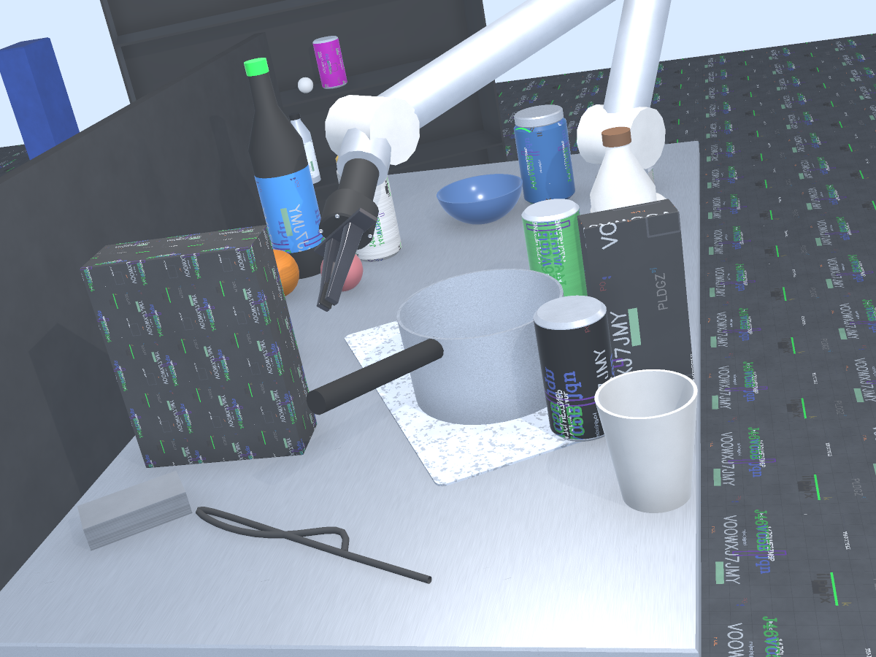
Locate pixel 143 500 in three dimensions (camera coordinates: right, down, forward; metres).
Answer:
(-0.272, 0.159, 1.011)

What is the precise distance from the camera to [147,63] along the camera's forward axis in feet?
9.127

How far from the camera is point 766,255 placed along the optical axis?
10.035 feet

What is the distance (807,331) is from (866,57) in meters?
2.737

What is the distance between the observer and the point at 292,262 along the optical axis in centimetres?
146.8

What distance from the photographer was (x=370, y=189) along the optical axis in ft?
4.101

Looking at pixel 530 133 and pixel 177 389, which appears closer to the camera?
pixel 177 389

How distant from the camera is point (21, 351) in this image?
3.903 feet

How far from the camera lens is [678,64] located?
5350mm

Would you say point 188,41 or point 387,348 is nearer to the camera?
point 387,348

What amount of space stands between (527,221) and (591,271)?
230 mm

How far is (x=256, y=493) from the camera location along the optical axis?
1.034 meters

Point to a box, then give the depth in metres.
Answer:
[639,285], 1.027 metres

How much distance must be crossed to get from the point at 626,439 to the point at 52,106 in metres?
2.483

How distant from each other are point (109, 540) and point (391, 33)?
2.147 meters

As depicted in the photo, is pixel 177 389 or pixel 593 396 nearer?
pixel 593 396

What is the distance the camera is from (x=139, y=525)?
100.4 centimetres

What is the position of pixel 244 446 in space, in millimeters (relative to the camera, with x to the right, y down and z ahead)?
(-192, 117, 1088)
